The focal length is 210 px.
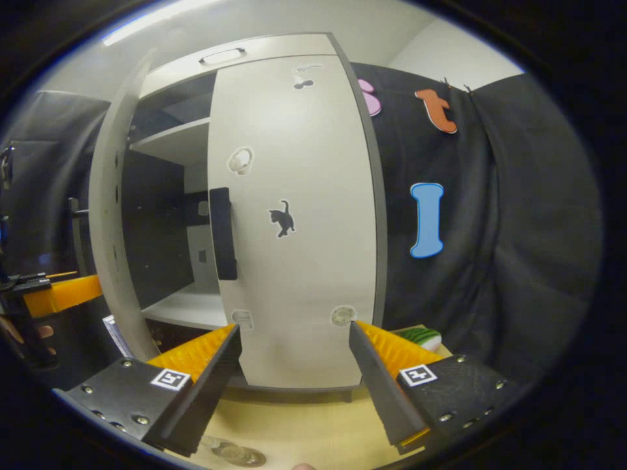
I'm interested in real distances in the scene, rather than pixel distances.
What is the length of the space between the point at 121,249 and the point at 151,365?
0.399 m

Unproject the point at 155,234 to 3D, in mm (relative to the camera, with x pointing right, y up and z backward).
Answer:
(-411, 4, -432)

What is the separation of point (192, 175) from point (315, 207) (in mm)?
536

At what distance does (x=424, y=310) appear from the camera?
0.662 m

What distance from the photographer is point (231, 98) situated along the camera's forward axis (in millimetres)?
268

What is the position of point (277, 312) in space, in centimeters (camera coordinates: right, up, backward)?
(-5.5, -13.9, -30.7)

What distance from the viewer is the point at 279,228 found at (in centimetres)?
29.1

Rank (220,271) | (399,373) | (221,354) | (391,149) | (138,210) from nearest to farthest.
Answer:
1. (399,373)
2. (221,354)
3. (220,271)
4. (138,210)
5. (391,149)

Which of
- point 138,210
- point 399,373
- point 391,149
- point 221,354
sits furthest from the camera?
point 391,149

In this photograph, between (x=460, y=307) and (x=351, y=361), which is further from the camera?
(x=460, y=307)

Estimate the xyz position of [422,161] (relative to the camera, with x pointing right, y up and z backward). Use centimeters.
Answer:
(38.8, 29.1, -62.2)

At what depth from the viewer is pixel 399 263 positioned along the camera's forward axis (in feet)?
2.127

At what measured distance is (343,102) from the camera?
0.266 meters

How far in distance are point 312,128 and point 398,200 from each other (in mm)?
456

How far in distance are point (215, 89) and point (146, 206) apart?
0.357m

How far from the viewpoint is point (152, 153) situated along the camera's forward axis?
383 mm

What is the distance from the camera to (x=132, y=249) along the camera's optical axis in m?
0.337

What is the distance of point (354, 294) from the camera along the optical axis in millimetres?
298

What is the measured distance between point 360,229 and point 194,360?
0.258 metres

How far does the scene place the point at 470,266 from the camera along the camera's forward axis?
63.9cm

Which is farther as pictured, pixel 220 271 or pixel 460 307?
pixel 460 307

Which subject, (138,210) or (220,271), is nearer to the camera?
(220,271)

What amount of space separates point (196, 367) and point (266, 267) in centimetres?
22.6
